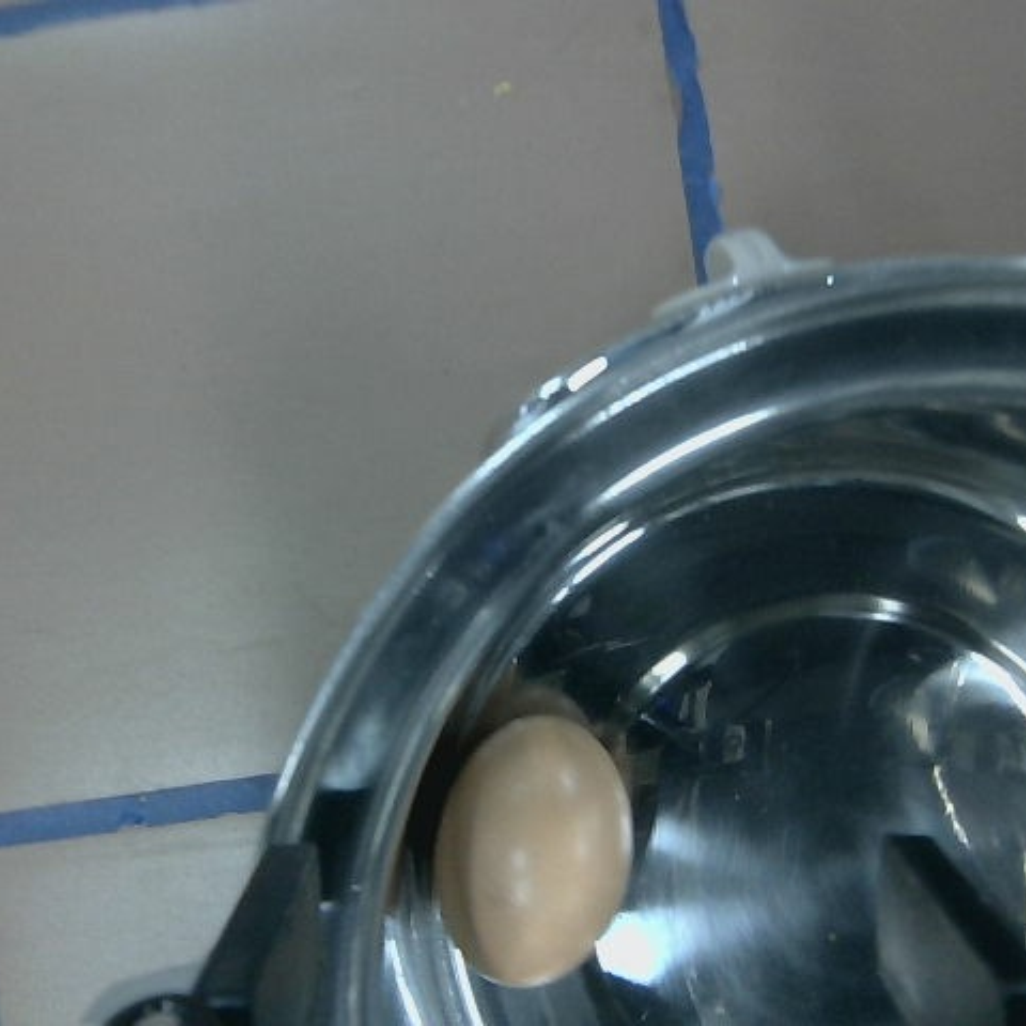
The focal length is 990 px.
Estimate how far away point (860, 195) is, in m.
0.290
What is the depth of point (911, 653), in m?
0.244
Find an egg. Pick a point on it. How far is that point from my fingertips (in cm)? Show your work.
Where the fingertips would meet: at (593, 872), depth: about 16.0 cm
Egg: at (537, 834), depth: about 20.5 cm
Ahead = object depth - fingertip depth = 20.5 - 16.0 = 4.5 cm
Right of the fingertips: about -0.8 cm
Down from the fingertips: about 0.8 cm
Straight-line distance = sqrt(ahead^2 + right^2 + down^2) = sqrt(4.5^2 + (-0.8)^2 + 0.8^2) = 4.6 cm
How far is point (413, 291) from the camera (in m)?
0.292
